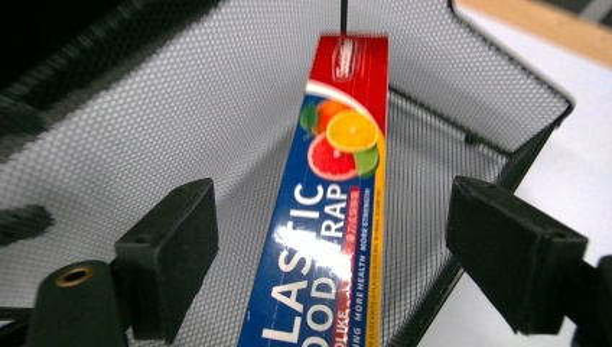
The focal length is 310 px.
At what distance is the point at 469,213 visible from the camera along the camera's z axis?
0.086 metres

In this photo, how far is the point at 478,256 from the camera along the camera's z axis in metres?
0.084

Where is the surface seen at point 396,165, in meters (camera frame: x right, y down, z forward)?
(0.076, -0.006, 0.261)

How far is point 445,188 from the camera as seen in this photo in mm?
250

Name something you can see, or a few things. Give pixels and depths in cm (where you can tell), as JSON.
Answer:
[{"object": "box", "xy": [341, 136], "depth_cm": 17.4}, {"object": "mesh holder", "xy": [181, 101]}]

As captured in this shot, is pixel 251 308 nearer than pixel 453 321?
Yes

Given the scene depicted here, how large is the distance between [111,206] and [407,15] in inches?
11.06

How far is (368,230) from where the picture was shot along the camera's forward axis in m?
0.141

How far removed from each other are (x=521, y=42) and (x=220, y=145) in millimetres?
312

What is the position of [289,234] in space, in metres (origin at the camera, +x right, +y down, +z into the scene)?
(-0.007, 0.028, 0.143)

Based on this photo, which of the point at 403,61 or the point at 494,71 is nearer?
the point at 494,71

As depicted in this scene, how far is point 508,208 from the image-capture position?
74 mm

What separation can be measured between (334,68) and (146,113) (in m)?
0.204

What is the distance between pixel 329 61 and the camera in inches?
8.47

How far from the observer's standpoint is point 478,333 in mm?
206

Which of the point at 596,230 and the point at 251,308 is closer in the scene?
the point at 251,308

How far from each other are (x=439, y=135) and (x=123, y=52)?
1.089 feet

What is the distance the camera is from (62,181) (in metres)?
0.281
